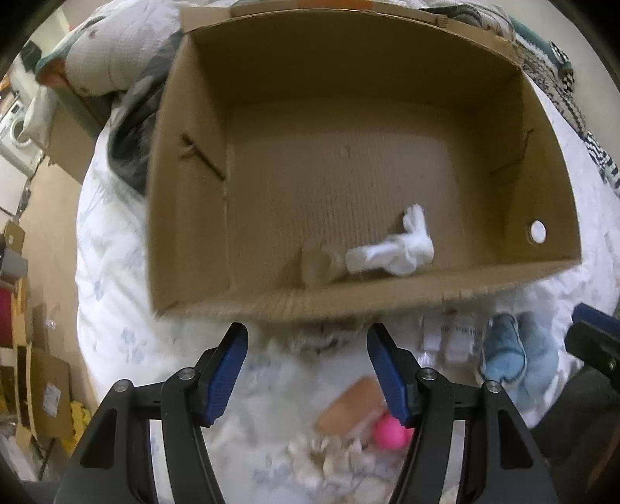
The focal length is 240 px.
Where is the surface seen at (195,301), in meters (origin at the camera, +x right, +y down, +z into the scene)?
(-0.060, 0.020, 0.117)

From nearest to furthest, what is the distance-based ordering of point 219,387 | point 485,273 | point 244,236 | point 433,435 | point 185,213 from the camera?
1. point 433,435
2. point 219,387
3. point 185,213
4. point 485,273
5. point 244,236

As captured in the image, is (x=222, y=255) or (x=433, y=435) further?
(x=222, y=255)

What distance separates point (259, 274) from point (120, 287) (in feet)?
0.455

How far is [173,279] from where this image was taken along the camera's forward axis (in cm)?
10.0

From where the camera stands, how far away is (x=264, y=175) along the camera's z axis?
0.187 metres

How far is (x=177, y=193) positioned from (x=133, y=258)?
12.2 centimetres

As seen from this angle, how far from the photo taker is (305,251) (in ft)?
0.597

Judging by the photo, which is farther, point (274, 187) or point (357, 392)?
point (274, 187)

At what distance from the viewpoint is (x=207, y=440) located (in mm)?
140

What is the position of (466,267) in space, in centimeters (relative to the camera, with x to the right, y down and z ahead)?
(14.2, 0.3, 18.0)

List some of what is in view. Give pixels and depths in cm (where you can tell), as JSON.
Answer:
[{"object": "pink ball", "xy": [390, 430], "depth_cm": 12.6}, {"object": "washing machine", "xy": [16, 128]}, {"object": "open cardboard box", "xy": [186, 202], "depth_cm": 11.7}, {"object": "light blue plush", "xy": [508, 353]}, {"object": "dark green garment", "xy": [132, 116], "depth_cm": 15.8}]

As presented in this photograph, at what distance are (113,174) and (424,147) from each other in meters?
0.355

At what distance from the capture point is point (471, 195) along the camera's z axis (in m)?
0.187

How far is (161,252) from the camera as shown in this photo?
0.091 metres

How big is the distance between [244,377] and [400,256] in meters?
0.142

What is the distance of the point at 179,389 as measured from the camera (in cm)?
6.3

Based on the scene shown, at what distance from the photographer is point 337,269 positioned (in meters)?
0.150
